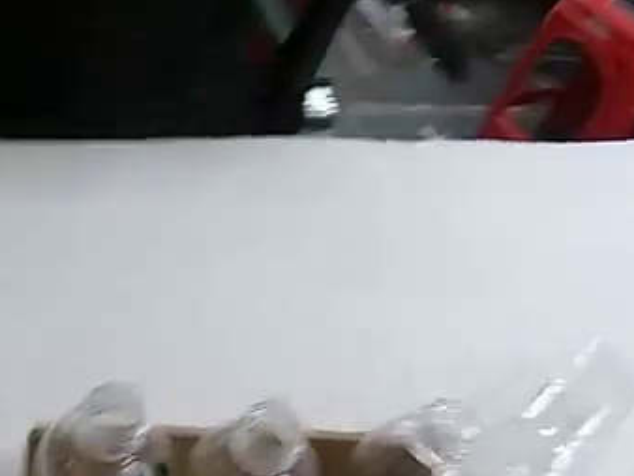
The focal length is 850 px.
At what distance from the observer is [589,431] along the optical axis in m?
0.414

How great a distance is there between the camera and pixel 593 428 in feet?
1.365

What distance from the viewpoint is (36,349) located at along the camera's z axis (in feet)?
1.161

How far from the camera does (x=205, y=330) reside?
383mm

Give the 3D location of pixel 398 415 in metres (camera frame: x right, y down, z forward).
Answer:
(0.036, 0.079, 0.383)

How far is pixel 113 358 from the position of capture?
363mm

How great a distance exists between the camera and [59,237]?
1.282 ft

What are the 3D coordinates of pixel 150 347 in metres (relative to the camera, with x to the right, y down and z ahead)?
(-0.073, 0.049, 0.371)

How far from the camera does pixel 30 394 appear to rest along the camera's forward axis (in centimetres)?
34.1

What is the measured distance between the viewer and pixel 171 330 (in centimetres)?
37.8

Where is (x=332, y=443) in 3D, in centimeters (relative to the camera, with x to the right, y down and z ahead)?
(0.6, 8.0, 33.0)

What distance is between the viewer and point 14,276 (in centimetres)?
37.1
